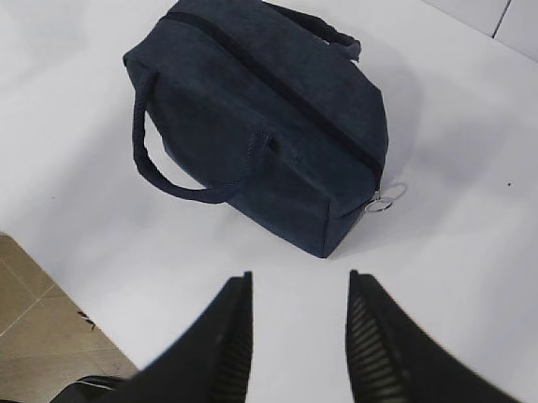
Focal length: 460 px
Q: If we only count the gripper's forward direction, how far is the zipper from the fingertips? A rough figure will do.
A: 12 in ahead.
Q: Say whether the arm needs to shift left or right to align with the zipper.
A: For the zipper, it's left.
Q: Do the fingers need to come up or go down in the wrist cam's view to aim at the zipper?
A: The answer is up.
